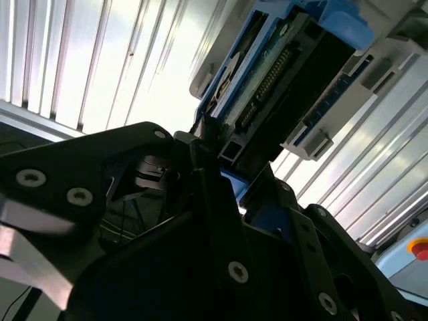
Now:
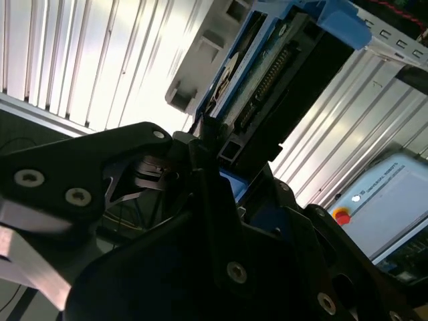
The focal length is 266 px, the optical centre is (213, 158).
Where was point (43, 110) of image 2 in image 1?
[19, 107]
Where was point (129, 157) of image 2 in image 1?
on the gripper
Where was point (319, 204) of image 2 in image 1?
[384, 229]
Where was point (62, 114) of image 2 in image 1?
[46, 113]
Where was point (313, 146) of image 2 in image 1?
[387, 157]
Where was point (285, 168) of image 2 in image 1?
[346, 184]
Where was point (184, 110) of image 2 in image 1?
hidden
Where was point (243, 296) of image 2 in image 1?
on the gripper
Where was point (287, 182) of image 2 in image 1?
[346, 202]
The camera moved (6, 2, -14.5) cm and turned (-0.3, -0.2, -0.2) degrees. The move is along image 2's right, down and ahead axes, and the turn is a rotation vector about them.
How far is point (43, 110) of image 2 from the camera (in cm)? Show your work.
In image 1: (19, 107)
Lens distortion: small
With the camera's turn undone = (19, 107) rotated by (0.3, 0.2, 0.2) degrees = (20, 105)
Shift in x = 20 - 43 = -23 px
Pixels from centre = 20 - 213 = -193 px
Depth = (focal length * move right - pixels from centre * move ahead) / shift = (266 * 6 - (-193) * (-14.5)) / (-23) = (1596 - 2798.5) / (-23) = -1202.5 / (-23) = 52.3 cm
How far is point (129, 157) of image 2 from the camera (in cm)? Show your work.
In image 1: it moves with the camera, so can't triangulate
Estimated depth ~ 9.5 cm
